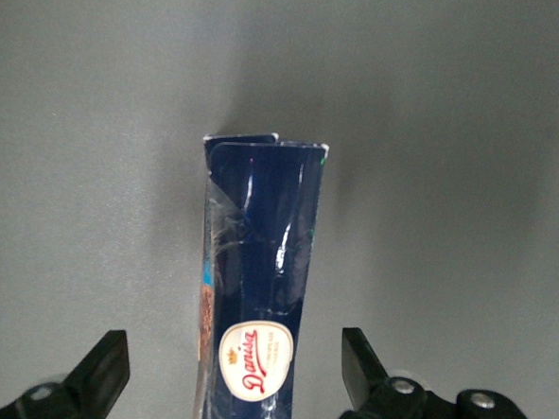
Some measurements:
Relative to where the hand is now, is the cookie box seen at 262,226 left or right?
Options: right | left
right
